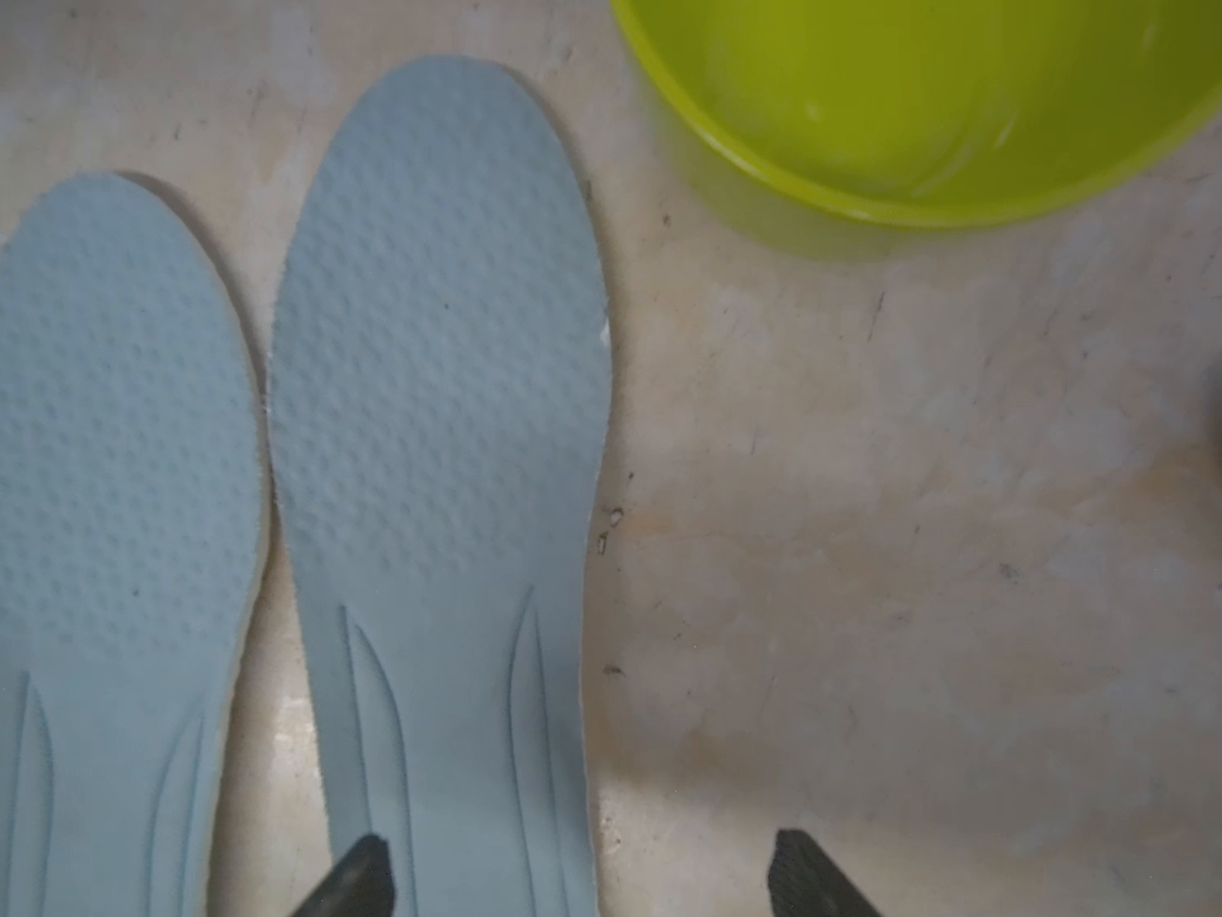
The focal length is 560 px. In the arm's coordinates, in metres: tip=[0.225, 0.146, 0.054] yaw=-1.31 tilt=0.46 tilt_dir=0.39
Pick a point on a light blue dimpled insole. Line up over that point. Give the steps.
Light blue dimpled insole: pixel (442, 353)
Spot straight below the gripper: (600, 742)
Error right in the image: about -0.039 m
Error up in the image: about 0.088 m
Image right, in the arm's axes = (cos(yaw), sin(yaw)) = (cos(-1.31), sin(-1.31)) = (0.258, -0.966)
Image up, in the arm's axes = (-sin(yaw), cos(yaw)) = (0.966, 0.258)
Move = error right * image right + error up * image up = -0.039 * (0.258, -0.966) + 0.088 * (0.966, 0.258) = (0.075, 0.060) m
Target = tip + move = (0.225, 0.146) + (0.075, 0.060) = (0.300, 0.206) m
Length of the move = sqrt(0.075^2 + 0.060^2) = 0.096 m
Already lined up (within 0.02 m)? 0.096 >= 0.02, so no
